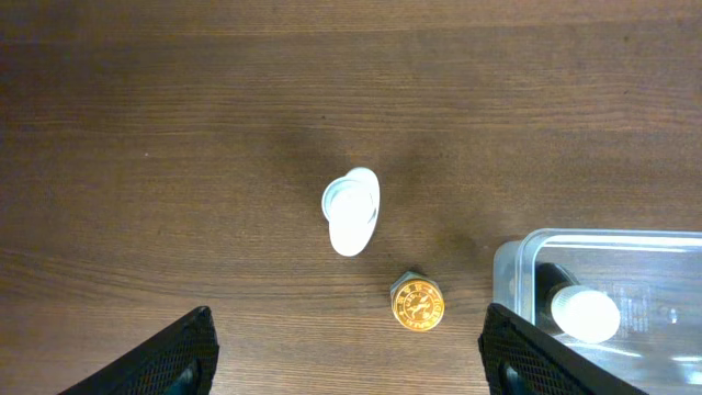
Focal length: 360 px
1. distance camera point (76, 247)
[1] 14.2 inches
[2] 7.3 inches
1
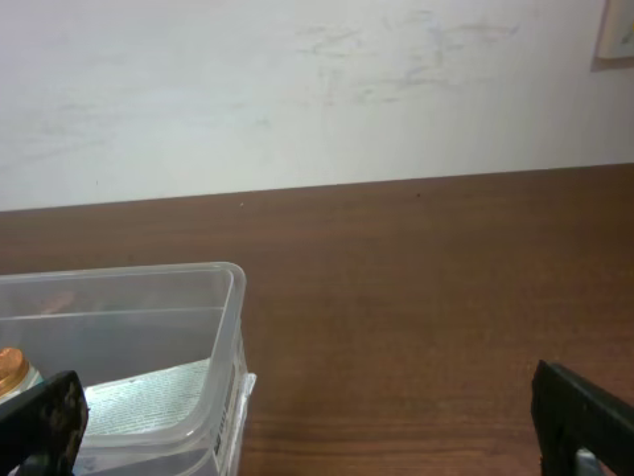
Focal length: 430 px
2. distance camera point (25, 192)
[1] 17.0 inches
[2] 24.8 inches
2
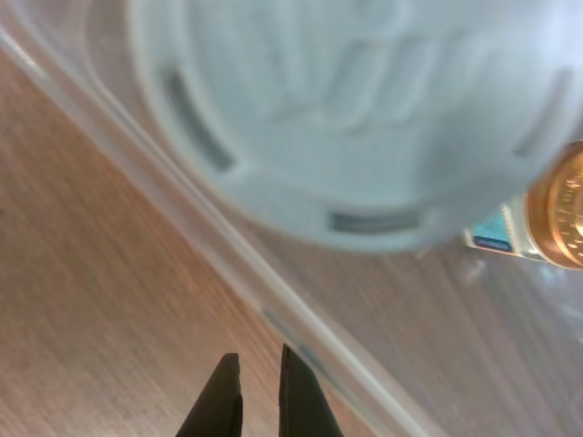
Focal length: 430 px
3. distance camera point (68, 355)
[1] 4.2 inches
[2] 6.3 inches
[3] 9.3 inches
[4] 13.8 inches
2
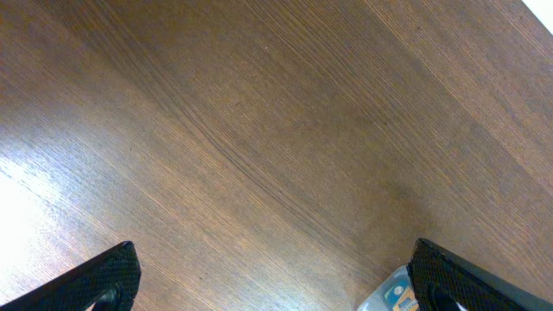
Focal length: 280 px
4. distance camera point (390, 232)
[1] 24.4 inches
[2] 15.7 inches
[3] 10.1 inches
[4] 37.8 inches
2
